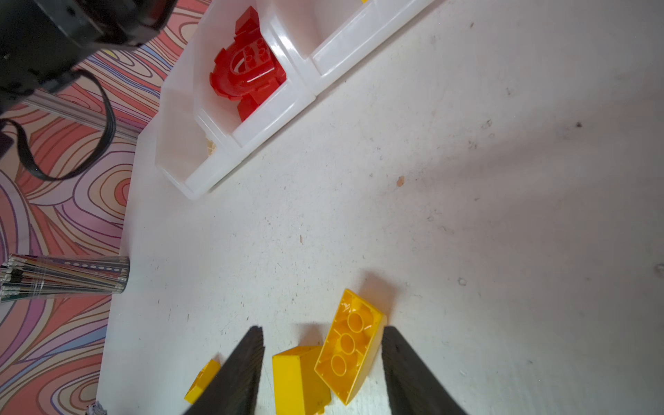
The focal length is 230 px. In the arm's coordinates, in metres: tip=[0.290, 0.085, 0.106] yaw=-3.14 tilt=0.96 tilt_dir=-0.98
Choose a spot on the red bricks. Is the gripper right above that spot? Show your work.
Red bricks: pixel (247, 68)
Spot straight below the gripper: (398, 312)
Error right in the image: about -0.126 m
Error up in the image: about 0.234 m
Image right, in the arm's axes = (cos(yaw), sin(yaw)) = (cos(-3.14), sin(-3.14)) = (-1.000, -0.002)
Image up, in the arm's axes = (-sin(yaw), cos(yaw)) = (0.002, -1.000)
Move = error right * image right + error up * image up = -0.126 * (-1.000, -0.002) + 0.234 * (0.002, -1.000) = (0.126, -0.234) m
New position = tip + move = (0.290, 0.085) + (0.126, -0.234) = (0.416, -0.149) m
Distance to move = sqrt(0.126^2 + (-0.234)^2) = 0.266 m
Lined up (within 0.02 m)? 0.266 >= 0.02, so no
